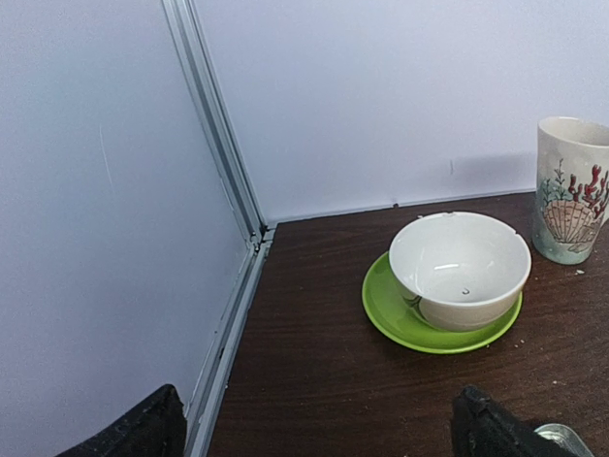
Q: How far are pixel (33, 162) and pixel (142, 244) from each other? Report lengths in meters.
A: 0.130
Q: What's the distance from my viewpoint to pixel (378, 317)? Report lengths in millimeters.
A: 273
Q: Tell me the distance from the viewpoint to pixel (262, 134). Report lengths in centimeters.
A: 45.5
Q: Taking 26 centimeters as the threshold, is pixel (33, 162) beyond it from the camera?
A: No.
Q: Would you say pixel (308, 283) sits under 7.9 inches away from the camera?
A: No.
